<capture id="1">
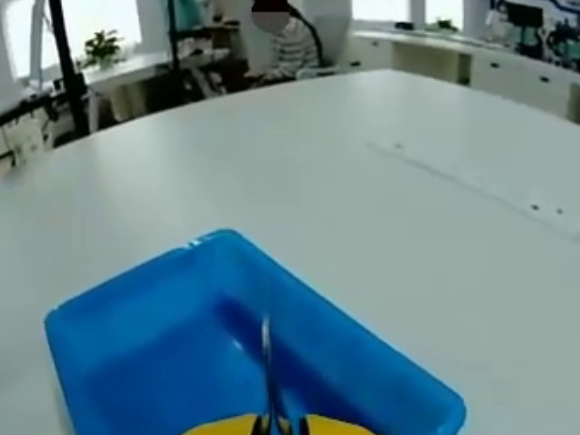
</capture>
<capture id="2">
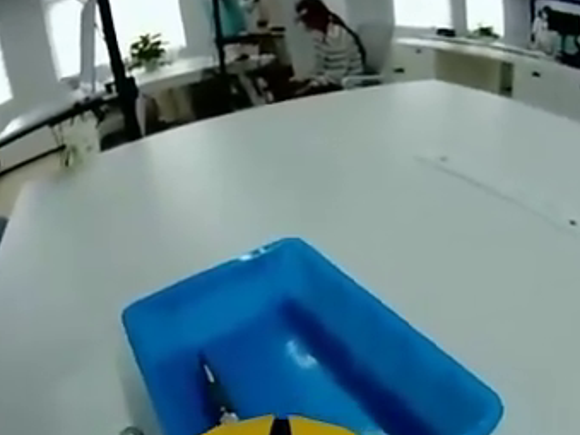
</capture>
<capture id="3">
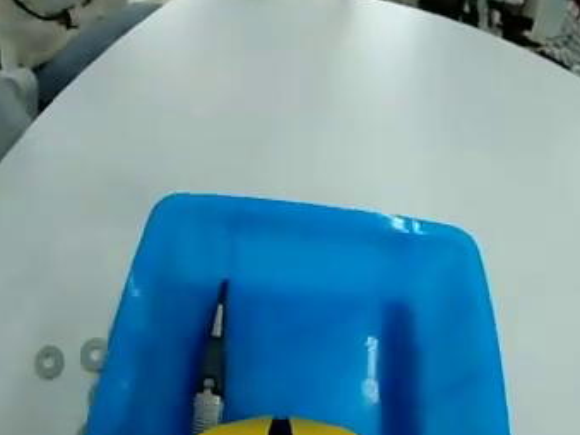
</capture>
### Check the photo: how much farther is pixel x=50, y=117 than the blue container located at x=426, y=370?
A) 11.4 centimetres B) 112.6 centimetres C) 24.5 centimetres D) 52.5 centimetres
A

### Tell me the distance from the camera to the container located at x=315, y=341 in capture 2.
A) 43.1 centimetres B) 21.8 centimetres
B

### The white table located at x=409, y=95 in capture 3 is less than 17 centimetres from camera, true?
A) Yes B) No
B

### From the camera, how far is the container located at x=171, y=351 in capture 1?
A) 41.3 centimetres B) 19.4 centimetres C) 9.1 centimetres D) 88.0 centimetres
B

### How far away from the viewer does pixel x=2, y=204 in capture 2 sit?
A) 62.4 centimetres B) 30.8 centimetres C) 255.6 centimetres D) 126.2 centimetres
C

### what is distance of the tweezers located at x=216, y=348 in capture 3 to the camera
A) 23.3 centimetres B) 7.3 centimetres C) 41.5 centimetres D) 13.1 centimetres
D

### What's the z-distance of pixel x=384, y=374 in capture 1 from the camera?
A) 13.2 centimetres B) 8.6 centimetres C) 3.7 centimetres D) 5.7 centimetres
A

